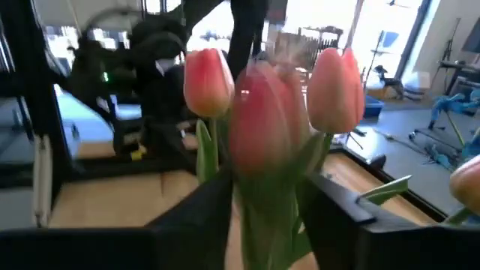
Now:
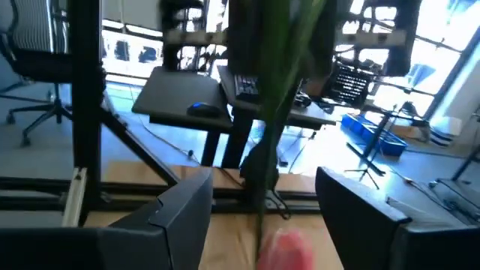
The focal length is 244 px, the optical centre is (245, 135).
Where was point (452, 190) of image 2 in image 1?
[430, 136]
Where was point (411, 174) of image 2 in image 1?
[391, 130]
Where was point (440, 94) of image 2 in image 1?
[406, 53]
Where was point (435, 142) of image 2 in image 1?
[409, 98]
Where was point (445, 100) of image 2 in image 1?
[411, 57]
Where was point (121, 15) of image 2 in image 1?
[74, 17]
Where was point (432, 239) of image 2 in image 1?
on the gripper
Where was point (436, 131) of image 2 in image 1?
[409, 88]
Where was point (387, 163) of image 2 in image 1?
[368, 124]
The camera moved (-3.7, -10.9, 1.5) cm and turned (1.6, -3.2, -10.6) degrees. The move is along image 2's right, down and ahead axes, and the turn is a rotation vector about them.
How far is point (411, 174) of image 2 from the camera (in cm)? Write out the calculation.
In image 1: (391, 130)
Lens distortion: small
With the camera's turn undone = (391, 130) rotated by (-1.6, 3.2, 10.6) degrees = (408, 166)
Parallax in y = 166 - 174 = -8 px, too small to triangulate
Depth ≈ 342.3 cm
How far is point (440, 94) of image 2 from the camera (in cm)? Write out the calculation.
In image 1: (406, 53)
Lens distortion: small
With the camera's turn undone = (406, 53) rotated by (-1.6, 3.2, 10.6) degrees = (437, 90)
Parallax in y = 90 - 94 = -4 px, too small to triangulate
Depth ≈ 465.4 cm
